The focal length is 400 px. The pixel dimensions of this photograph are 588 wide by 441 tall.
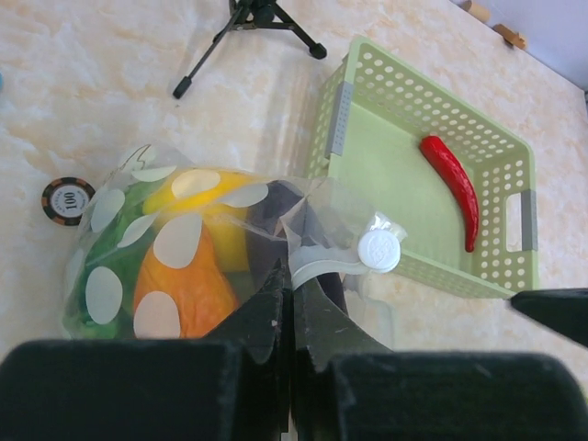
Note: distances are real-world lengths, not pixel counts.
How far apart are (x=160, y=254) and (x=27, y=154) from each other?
22.2 centimetres

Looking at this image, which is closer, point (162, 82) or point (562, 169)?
point (162, 82)

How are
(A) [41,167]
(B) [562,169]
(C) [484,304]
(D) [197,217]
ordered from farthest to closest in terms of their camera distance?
(B) [562,169], (C) [484,304], (A) [41,167], (D) [197,217]

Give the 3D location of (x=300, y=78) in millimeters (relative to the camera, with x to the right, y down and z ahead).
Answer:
(8, -165, 460)

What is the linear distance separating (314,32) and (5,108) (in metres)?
0.343

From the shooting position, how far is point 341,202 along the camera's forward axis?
0.161 metres

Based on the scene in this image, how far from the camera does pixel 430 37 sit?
60.8cm

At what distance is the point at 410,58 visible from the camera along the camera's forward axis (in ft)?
1.873

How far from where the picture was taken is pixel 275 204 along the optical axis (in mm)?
166

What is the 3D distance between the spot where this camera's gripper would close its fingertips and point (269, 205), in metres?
0.032

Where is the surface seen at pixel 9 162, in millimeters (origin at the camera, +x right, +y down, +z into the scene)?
(-217, -44, 298)

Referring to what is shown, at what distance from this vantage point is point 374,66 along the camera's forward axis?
42.3 cm

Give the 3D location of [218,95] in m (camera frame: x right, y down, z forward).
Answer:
(-0.077, -0.127, 0.401)

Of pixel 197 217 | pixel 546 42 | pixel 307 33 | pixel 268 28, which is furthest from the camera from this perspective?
pixel 546 42

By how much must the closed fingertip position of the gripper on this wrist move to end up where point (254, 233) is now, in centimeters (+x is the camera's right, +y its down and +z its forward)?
(-1.4, -1.4, 0.5)

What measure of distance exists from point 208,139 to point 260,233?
0.837ft

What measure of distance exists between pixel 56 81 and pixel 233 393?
1.235 ft

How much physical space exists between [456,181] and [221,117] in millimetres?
315

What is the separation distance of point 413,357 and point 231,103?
0.402m

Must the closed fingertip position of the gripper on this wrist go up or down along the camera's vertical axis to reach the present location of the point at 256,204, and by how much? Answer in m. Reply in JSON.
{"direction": "up", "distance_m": 0.026}

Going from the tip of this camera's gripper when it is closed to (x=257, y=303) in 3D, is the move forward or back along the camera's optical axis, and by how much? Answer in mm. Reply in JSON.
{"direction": "back", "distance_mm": 50}

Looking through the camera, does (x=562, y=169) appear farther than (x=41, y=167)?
Yes

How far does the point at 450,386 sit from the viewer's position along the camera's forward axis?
0.031m

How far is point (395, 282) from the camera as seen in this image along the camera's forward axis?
459 mm

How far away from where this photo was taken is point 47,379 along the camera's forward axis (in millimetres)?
32

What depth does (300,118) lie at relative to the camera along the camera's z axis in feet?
1.464
